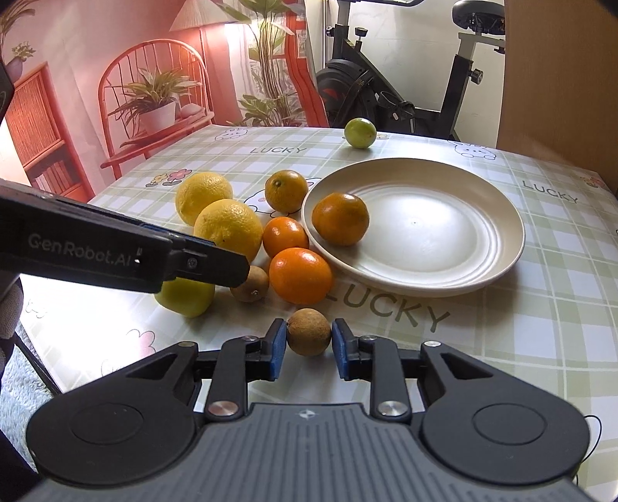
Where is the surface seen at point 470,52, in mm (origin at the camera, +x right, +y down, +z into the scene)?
(509, -636, 625)

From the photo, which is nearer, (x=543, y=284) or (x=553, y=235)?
(x=543, y=284)

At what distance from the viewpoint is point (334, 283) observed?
0.207m

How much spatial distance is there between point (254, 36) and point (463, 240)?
1.104 meters

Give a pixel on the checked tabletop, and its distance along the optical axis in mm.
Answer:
[541, 308], 156 mm

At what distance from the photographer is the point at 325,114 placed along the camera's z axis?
3.952 feet

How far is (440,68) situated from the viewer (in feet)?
3.243

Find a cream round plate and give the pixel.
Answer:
(483, 270)

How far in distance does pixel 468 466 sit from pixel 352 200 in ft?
0.631

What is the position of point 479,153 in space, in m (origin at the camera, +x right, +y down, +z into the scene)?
(0.259, -0.154, 0.361)

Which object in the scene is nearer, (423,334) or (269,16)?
(423,334)

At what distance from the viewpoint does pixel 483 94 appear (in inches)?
35.67

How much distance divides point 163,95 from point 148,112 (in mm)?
75

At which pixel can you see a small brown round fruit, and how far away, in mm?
(309, 336), 132 mm

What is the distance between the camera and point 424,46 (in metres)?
0.967

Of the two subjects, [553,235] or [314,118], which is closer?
[553,235]

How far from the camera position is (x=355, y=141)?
0.383 m

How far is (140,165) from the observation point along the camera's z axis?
1.612 ft

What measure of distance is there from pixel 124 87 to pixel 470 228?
0.978 metres

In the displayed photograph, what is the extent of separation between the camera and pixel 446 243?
0.715ft
